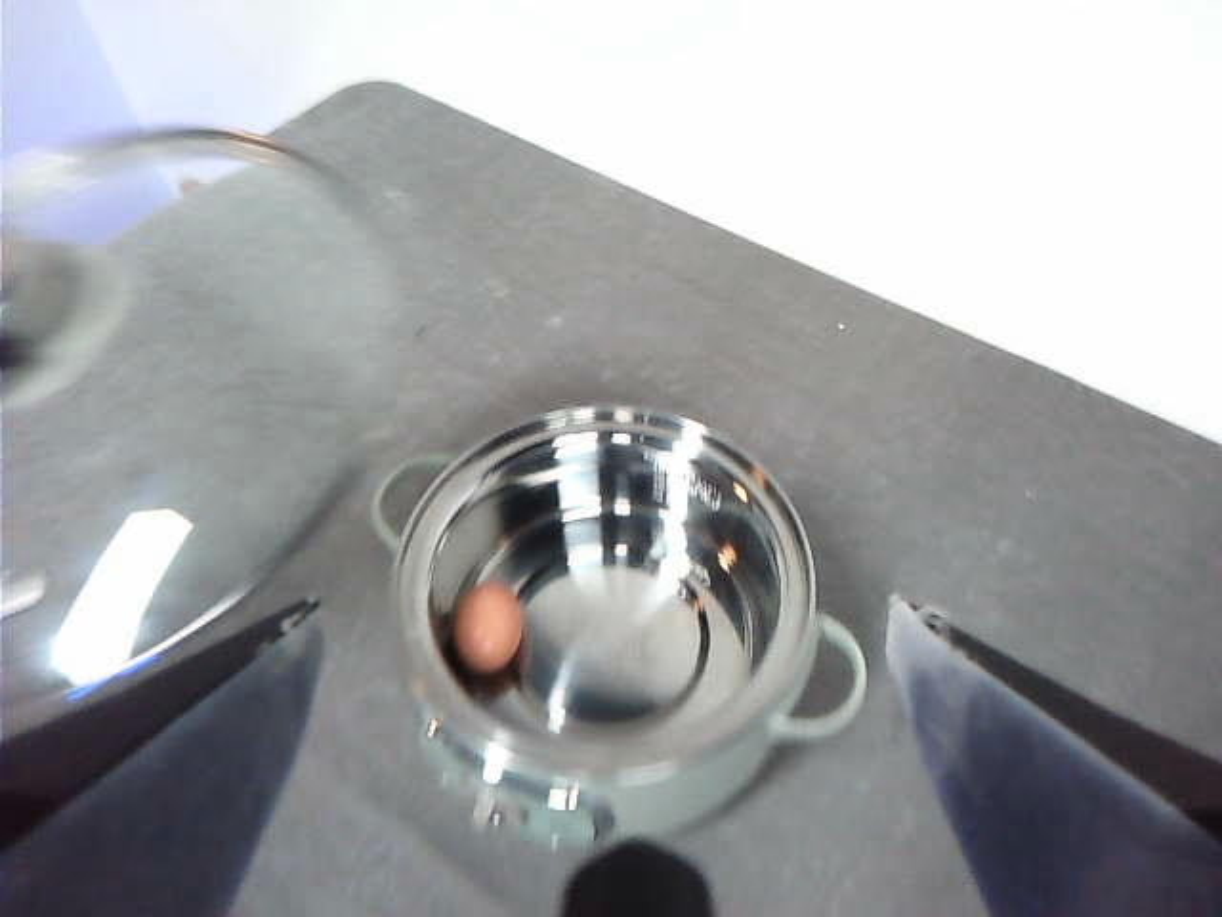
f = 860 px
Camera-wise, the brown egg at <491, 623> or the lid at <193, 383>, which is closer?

the brown egg

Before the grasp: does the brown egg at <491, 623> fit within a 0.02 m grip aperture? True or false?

false

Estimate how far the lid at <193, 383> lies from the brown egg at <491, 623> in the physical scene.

about 0.398 m

